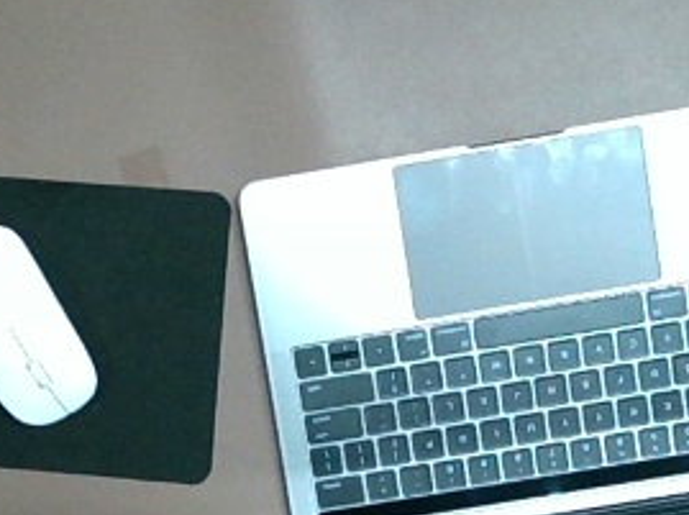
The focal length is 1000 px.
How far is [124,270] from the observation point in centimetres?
54.4

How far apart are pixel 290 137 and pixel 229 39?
0.062 meters

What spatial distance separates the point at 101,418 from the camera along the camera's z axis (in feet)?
1.763

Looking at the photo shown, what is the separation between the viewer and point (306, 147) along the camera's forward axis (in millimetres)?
555

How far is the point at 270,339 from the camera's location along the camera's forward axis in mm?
541

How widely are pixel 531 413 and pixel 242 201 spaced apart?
195 millimetres

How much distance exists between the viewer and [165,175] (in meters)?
0.550

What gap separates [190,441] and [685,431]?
0.271 m

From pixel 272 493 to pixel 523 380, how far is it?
15.1 centimetres

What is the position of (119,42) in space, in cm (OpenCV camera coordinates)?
(-12.4, -11.6, 55.3)

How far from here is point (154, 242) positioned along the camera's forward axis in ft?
1.790

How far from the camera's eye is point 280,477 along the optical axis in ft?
1.775

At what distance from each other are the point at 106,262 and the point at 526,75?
0.249 metres

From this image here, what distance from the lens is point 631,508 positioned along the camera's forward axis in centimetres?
54.6

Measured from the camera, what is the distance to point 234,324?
54.5cm

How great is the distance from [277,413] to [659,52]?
281 mm

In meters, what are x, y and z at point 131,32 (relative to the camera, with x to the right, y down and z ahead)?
(-0.117, -0.121, 0.554)

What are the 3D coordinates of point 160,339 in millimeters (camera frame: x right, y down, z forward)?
(-102, 45, 542)
